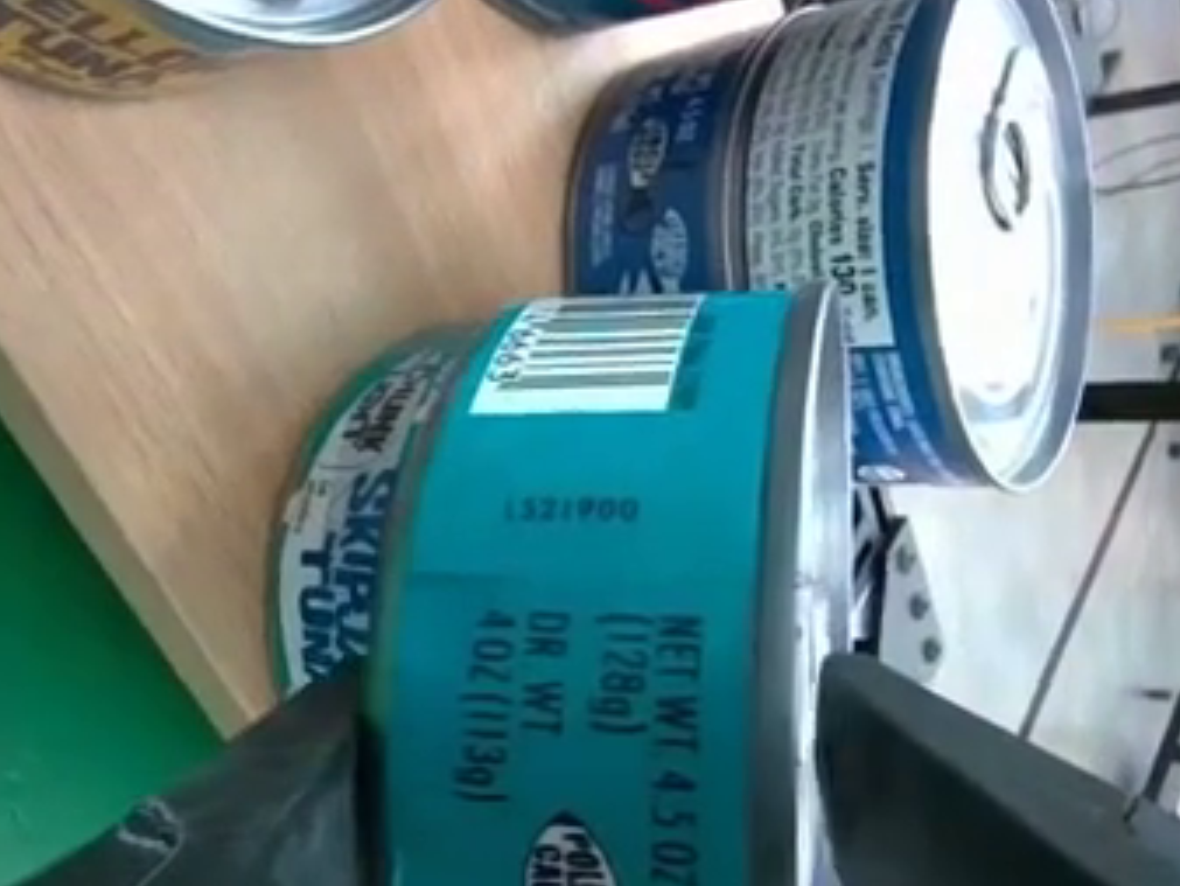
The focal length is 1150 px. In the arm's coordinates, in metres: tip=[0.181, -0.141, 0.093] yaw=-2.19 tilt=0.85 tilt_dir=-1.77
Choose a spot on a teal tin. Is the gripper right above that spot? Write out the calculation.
Teal tin: pixel (611, 565)
Going straight down, the gripper lands at: (259, 645)
Gap right in the image ≈ -0.012 m, after correcting for the viewing angle (in raw pixels, the point is right of the landing spot)
Gap up in the image ≈ 0.016 m
Image right, in the arm's axes = (cos(yaw), sin(yaw)) = (cos(-2.19), sin(-2.19)) = (-0.580, -0.814)
Image up, in the arm's axes = (-sin(yaw), cos(yaw)) = (0.814, -0.580)
Move = gap right * image right + gap up * image up = -0.012 * (-0.580, -0.814) + 0.016 * (0.814, -0.580) = (0.020, 0.000) m
Target = tip + move = (0.181, -0.141) + (0.020, 0.000) = (0.201, -0.141) m
Distance to move = sqrt(0.020^2 + 0.000^2) = 0.02000 m
Lined up (within 0.02 m)? 0.02000 >= 0.02, so no
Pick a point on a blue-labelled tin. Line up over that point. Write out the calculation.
Blue-labelled tin: pixel (943, 215)
Going straight down, the gripper lands at: (259, 645)
Gap right in the image ≈ 0.077 m
Gap up in the image ≈ 0.060 m
Image right, in the arm's axes = (cos(yaw), sin(yaw)) = (cos(-2.19), sin(-2.19)) = (-0.580, -0.814)
Image up, in the arm's axes = (-sin(yaw), cos(yaw)) = (0.814, -0.580)
Move = gap right * image right + gap up * image up = 0.077 * (-0.580, -0.814) + 0.060 * (0.814, -0.580) = (0.004, -0.097) m
Target = tip + move = (0.181, -0.141) + (0.004, -0.097) = (0.185, -0.238) m
Distance to move = sqrt(0.004^2 + (-0.097)^2) = 0.097 m
Lined up already (within 0.02 m)? 0.097 >= 0.02, so no
